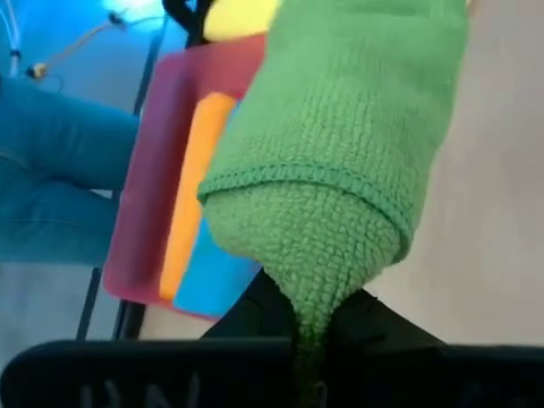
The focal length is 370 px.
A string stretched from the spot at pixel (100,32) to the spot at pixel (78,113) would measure 1878mm.
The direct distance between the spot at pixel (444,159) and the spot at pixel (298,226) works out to 246mm.
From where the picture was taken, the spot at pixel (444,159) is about 291mm away.
